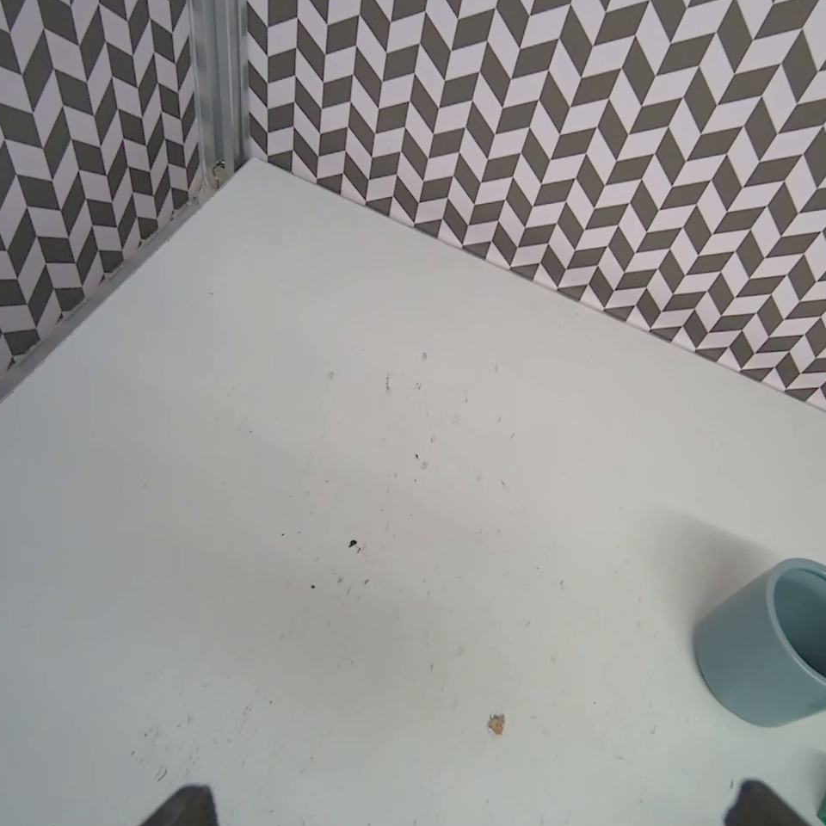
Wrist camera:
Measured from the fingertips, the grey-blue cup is 28.4 cm away.
